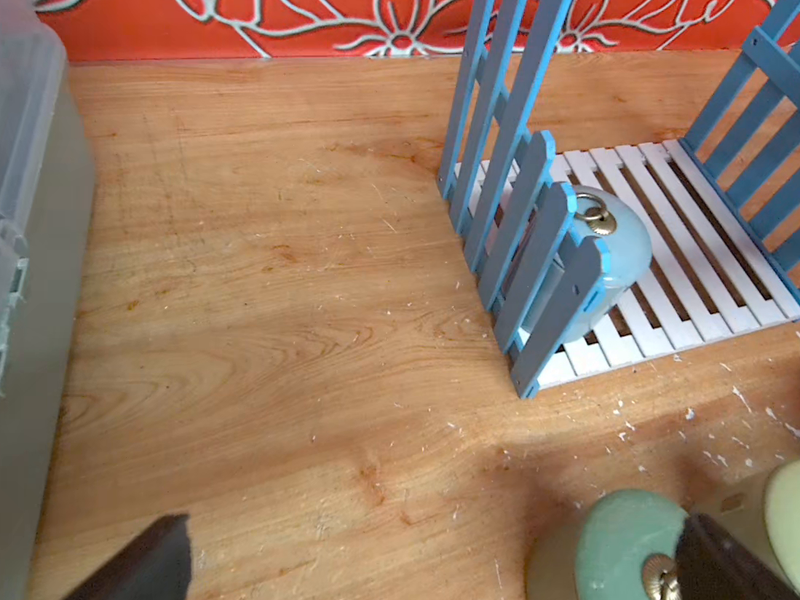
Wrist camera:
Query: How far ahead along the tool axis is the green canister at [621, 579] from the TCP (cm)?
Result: About 7.9 cm
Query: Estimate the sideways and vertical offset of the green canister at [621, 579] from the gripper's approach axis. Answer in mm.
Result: Right 90 mm and down 141 mm
